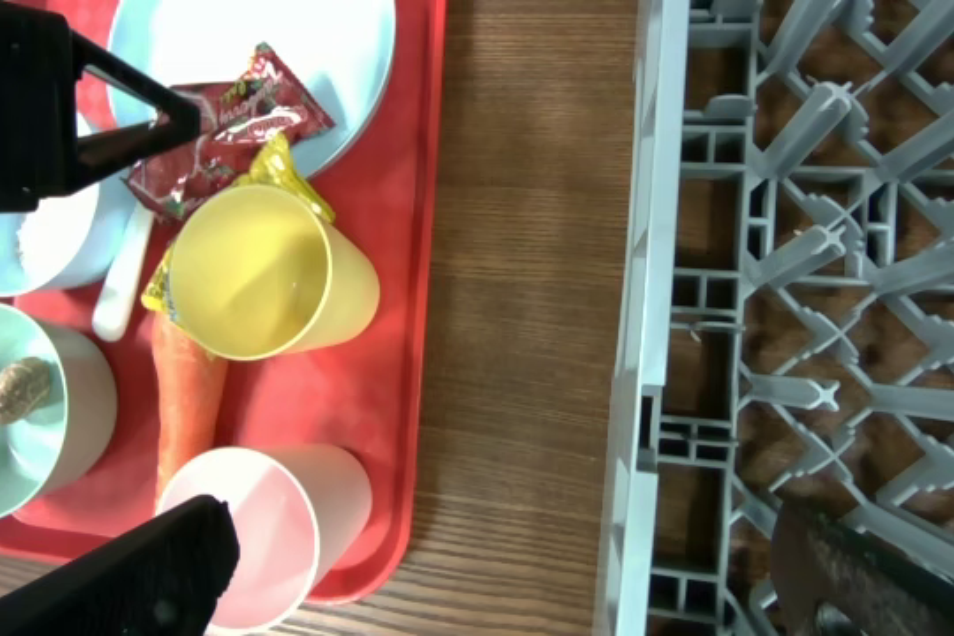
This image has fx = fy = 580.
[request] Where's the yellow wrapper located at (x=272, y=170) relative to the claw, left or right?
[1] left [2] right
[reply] [1] left
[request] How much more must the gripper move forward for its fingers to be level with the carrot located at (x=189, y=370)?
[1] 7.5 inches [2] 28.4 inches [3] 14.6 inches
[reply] [1] 7.5 inches
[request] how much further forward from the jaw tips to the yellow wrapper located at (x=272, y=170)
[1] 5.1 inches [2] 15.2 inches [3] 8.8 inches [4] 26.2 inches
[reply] [3] 8.8 inches
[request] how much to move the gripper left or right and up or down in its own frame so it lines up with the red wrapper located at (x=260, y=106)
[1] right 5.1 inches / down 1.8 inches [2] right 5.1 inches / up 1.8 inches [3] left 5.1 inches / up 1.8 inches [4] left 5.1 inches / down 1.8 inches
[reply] [3] left 5.1 inches / up 1.8 inches
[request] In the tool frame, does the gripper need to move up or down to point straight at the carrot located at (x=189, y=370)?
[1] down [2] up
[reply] [1] down
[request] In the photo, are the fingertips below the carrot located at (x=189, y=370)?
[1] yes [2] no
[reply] [1] yes
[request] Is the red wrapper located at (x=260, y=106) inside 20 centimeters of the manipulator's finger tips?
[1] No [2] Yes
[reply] [1] No
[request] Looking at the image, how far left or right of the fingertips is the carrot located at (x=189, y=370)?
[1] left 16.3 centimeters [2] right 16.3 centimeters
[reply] [1] left 16.3 centimeters
